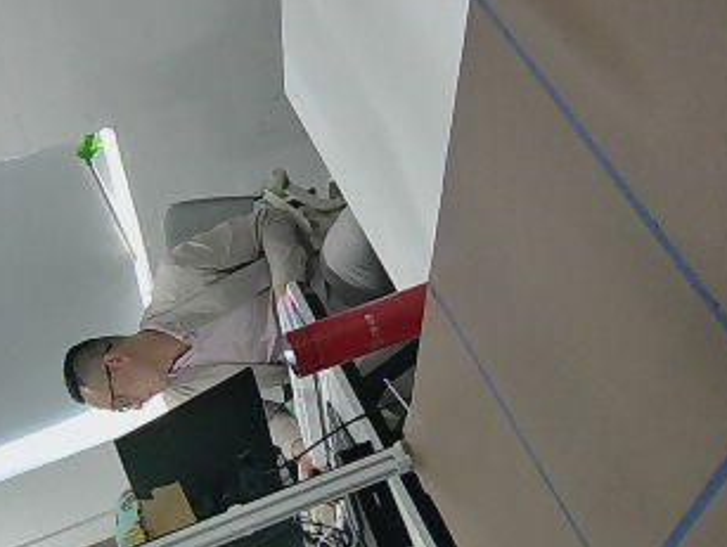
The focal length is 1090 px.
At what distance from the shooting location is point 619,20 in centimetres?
70.4

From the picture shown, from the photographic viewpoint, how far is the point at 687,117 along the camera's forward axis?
2.196 ft

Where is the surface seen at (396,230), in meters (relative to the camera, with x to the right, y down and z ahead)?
(0.047, -0.061, 1.585)

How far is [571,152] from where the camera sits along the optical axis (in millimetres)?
817

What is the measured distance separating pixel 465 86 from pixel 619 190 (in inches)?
8.96

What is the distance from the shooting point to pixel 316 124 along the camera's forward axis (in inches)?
69.71

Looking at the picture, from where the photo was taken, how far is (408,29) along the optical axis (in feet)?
4.28

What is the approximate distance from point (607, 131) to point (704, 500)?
27.8 centimetres

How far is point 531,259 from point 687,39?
31.9 centimetres

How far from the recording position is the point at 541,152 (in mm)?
861

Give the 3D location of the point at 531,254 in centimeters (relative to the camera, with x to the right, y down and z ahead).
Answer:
(14.2, -1.5, 93.4)

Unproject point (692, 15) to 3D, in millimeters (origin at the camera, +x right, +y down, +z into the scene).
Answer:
(185, -144, 634)

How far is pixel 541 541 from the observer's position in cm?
114.4

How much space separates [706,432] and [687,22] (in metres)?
0.28

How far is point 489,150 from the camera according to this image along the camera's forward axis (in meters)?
0.95

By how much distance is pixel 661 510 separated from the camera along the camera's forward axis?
34.11 inches
